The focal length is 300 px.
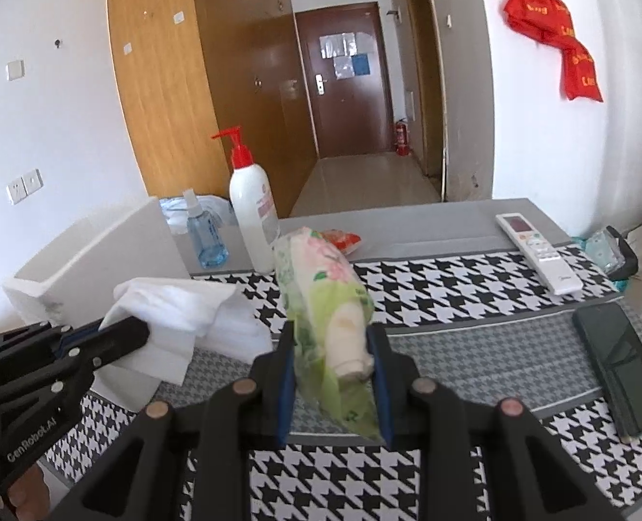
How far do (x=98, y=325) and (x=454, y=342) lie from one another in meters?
0.286

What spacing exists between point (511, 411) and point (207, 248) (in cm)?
44.5

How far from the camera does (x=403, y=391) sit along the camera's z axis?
0.079 m

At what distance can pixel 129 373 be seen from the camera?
22.5 cm

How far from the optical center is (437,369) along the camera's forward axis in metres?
0.236

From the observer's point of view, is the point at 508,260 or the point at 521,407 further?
the point at 508,260

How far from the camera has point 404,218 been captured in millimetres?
475

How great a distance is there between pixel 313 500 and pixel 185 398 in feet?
0.529

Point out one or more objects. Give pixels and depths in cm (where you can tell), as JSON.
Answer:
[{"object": "dark phone", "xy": [622, 365]}, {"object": "small blue spray bottle", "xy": [202, 234], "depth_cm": 42.5}, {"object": "green flowered tissue pack", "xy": [326, 298], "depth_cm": 11.2}, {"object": "white pump bottle", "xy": [253, 210], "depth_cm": 36.2}, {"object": "brown door", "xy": [349, 80], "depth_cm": 317.0}, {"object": "white remote control", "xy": [536, 252], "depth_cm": 30.5}]

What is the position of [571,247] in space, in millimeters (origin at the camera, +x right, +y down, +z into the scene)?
(371, -17, 324)

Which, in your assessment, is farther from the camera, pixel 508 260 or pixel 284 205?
pixel 284 205

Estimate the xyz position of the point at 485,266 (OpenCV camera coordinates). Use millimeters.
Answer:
(209, 8, 337)

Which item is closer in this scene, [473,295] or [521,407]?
[521,407]

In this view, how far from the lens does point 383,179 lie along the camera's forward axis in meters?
2.767

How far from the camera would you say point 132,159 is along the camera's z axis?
137.5 cm

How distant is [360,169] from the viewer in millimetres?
3157

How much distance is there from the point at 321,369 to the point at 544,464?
79 mm

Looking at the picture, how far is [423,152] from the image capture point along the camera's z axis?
103.49 inches
